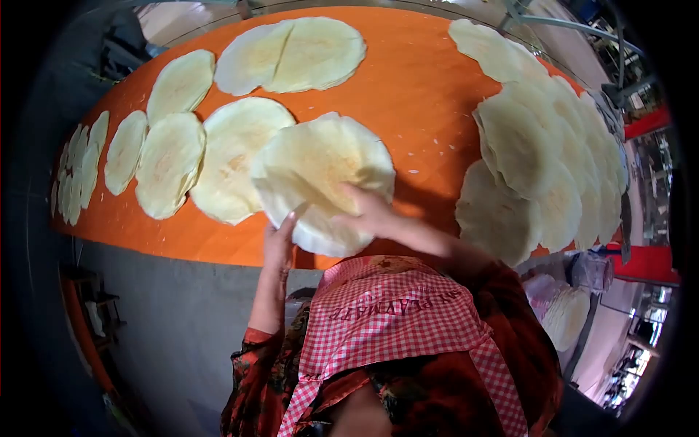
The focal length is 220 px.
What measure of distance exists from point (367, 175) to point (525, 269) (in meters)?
1.852

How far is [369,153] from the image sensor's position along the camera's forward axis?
579 mm

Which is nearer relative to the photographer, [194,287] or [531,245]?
[531,245]

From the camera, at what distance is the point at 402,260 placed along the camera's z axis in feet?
1.451

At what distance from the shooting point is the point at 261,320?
0.380 meters

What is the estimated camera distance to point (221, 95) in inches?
22.73

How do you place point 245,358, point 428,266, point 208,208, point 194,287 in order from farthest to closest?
point 194,287
point 208,208
point 428,266
point 245,358

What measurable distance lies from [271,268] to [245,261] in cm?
21.7

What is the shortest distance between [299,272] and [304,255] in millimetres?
826

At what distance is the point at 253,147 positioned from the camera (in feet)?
1.852

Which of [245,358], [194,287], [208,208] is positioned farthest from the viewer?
[194,287]

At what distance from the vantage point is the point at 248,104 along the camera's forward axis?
57.0cm

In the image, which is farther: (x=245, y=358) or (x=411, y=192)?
(x=411, y=192)

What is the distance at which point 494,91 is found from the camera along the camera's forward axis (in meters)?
0.614

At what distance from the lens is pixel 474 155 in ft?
1.982

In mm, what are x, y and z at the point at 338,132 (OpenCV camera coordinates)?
(-22, -240, 583)

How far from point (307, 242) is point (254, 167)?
22.7 cm

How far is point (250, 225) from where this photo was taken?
1.875ft

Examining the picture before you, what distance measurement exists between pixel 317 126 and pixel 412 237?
0.393 meters

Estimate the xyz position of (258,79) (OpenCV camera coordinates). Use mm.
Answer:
(-277, -444, 565)

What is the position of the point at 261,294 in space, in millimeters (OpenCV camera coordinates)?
(-163, 143, 394)

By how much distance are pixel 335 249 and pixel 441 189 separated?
350mm

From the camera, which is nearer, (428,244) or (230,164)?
(428,244)
